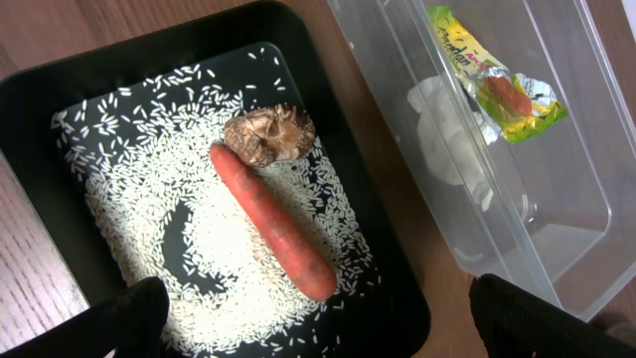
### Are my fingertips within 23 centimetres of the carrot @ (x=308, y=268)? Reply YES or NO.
YES

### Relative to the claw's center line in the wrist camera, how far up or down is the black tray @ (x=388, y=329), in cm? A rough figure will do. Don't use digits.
Down by sixteen centimetres

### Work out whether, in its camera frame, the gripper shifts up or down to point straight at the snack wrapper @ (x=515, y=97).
Up

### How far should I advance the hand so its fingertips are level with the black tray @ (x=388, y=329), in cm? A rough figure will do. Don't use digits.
Eleven centimetres

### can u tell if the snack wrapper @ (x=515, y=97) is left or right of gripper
Right

